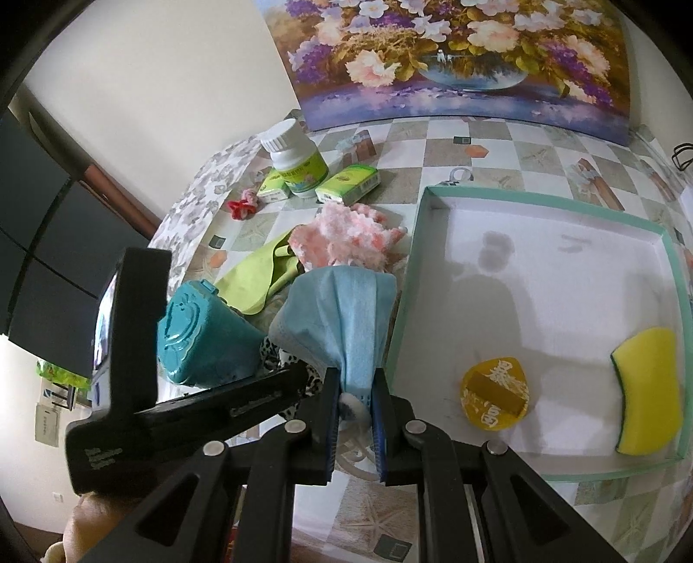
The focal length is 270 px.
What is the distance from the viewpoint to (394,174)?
300 mm

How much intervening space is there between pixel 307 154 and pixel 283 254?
0.13 m

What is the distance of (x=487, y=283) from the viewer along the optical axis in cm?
20.3

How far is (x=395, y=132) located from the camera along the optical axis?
0.34 m

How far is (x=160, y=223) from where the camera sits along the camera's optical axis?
3.946ft

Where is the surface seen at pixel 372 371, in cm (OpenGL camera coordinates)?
(0.9, -2.7, -10.8)

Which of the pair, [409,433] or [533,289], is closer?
[409,433]

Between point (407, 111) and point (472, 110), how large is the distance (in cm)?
10.8

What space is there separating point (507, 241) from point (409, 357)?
13.9cm

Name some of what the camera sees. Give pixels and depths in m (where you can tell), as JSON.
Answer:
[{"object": "yellow sponge", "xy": [645, 396]}, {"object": "white tray", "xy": [537, 197], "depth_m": 0.189}, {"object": "blue face mask", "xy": [342, 312], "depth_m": 0.121}]

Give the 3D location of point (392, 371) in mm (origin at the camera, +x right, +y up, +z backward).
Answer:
(30, -48, -189)

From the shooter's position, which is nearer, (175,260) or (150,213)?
(175,260)

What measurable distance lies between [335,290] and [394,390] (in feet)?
0.35

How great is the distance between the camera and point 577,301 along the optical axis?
0.16 m

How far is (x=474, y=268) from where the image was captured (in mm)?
212

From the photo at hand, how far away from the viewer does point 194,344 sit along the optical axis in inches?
6.87

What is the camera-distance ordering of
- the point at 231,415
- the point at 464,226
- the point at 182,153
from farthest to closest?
the point at 182,153
the point at 464,226
the point at 231,415

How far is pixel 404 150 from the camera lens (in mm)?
315
